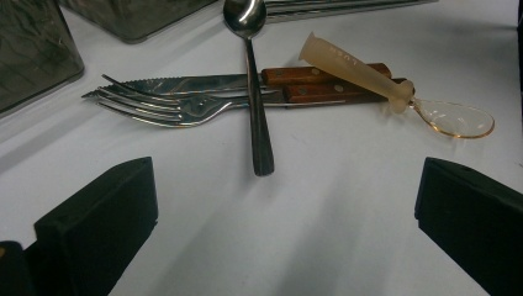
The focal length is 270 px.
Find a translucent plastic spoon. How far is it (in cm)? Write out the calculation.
Pixel: (461, 121)
Edge pixels: (303, 50), (488, 133)
Apparent size = √((488 - 303)² + (133 - 50)²) = 203 px
True size ≈ 12.5 cm
Depth = focal length · true size / apparent size = 270 · 12.5 / 203 = 16.6 cm
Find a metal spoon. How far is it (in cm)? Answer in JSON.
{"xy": [244, 22], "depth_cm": 21.6}
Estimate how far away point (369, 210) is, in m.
0.140
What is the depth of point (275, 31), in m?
0.227
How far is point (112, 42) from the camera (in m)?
0.189
